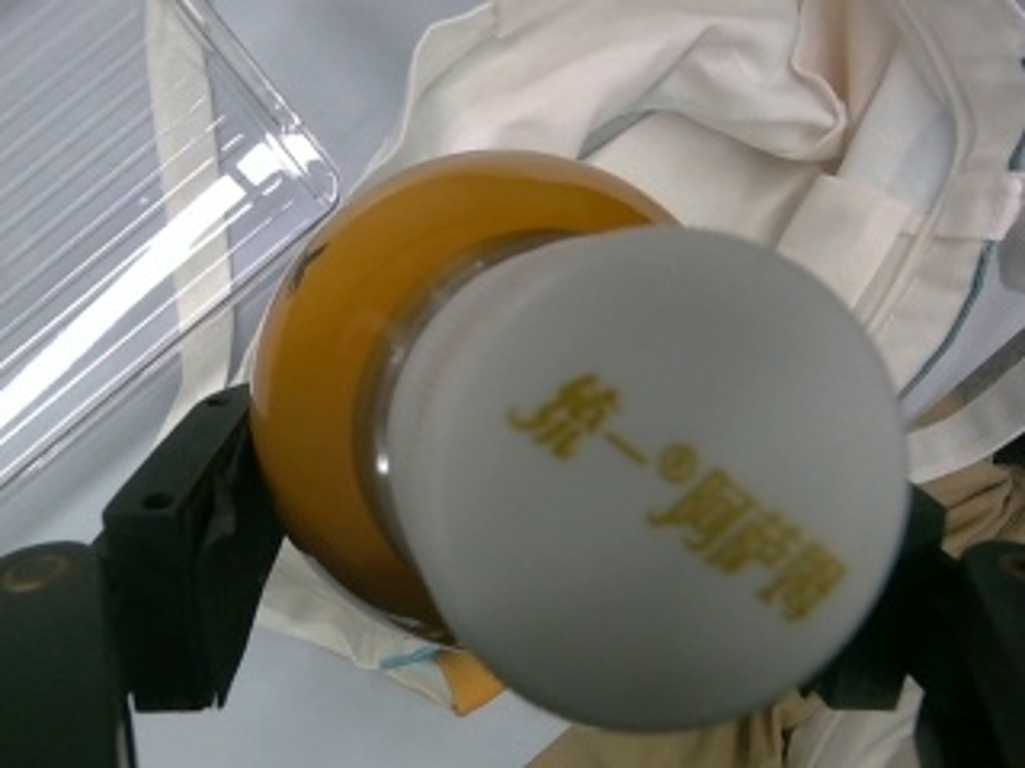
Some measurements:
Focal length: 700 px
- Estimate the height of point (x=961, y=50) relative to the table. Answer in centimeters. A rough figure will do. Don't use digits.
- eight centimetres
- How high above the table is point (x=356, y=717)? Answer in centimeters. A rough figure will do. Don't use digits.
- zero centimetres
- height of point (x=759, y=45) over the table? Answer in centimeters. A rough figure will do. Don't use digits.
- five centimetres
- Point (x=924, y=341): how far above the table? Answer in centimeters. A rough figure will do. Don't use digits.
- eight centimetres
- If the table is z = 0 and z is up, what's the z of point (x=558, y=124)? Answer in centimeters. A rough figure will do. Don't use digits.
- seven centimetres
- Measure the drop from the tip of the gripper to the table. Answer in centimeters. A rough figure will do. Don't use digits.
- twenty centimetres
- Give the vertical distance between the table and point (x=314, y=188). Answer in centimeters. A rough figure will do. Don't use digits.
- zero centimetres
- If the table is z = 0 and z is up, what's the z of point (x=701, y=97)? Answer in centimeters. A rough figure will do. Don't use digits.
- four centimetres
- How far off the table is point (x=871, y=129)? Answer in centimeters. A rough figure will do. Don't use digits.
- five centimetres
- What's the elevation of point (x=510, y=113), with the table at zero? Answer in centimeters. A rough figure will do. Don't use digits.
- seven centimetres
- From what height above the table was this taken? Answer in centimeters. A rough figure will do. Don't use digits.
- thirty centimetres
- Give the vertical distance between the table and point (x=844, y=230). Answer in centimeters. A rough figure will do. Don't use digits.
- five centimetres
